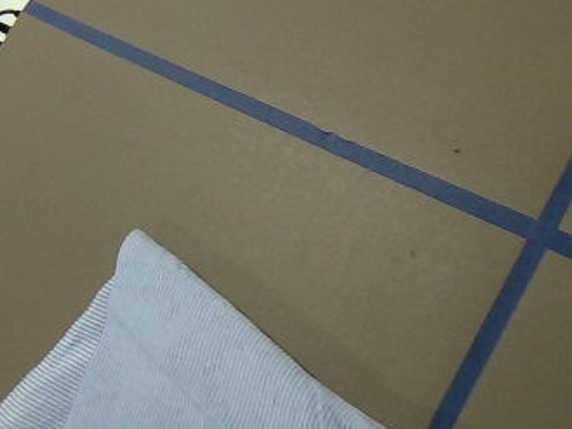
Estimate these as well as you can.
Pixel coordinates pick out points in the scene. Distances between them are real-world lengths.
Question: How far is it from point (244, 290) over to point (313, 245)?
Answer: 0.044 metres

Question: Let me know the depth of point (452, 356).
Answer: 0.354 metres

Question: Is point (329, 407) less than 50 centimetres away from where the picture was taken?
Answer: yes

